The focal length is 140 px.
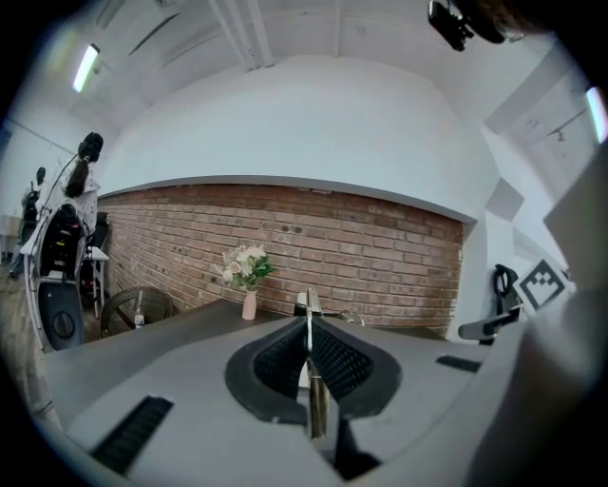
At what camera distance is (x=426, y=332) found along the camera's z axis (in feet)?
1.80

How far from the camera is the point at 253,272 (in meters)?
0.53

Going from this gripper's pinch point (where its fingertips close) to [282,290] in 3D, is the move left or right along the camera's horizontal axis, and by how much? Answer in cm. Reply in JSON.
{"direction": "left", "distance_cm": 12.8}

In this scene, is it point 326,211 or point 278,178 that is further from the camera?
point 326,211

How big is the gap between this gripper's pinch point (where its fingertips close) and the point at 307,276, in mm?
614

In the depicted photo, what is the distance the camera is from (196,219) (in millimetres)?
812

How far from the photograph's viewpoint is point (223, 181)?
0.74 m

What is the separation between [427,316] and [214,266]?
1281 mm

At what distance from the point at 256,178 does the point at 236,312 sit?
674 mm

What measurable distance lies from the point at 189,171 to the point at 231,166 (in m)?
0.34

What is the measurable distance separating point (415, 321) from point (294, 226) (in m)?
0.87

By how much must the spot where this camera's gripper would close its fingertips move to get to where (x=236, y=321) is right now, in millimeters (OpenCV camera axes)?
(-298, 268, 408)

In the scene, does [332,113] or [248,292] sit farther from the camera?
[332,113]

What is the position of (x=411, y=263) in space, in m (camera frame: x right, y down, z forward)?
(0.577, 0.111, 0.673)

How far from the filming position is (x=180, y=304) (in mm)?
750

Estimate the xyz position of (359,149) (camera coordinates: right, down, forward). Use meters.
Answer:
(0.270, -0.473, 0.622)

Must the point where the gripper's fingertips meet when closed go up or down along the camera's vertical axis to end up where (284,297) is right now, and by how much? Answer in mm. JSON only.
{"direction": "down", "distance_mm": 224}

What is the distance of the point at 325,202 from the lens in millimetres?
751

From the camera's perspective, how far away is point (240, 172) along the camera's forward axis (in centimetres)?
66.8

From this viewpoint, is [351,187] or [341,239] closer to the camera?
[351,187]

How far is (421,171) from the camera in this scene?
582mm

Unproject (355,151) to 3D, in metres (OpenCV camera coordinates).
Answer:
(0.249, -0.460, 0.623)

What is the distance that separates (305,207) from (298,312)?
0.52 meters

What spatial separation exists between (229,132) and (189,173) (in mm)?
365

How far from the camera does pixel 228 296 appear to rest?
73.2 cm
